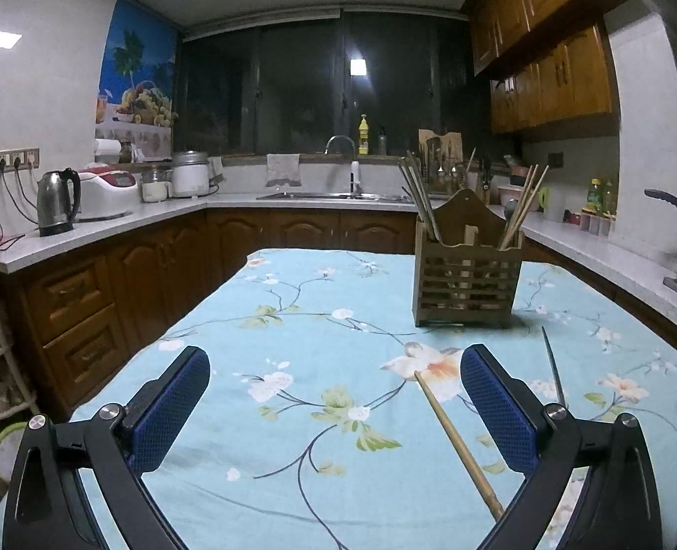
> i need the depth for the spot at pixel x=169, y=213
Roughly 118.2 cm
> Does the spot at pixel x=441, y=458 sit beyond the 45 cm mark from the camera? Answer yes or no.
No
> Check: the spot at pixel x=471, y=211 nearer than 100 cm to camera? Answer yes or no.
Yes
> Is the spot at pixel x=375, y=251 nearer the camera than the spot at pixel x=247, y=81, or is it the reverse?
The spot at pixel x=375, y=251
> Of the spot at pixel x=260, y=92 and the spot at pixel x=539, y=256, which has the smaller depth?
The spot at pixel x=539, y=256
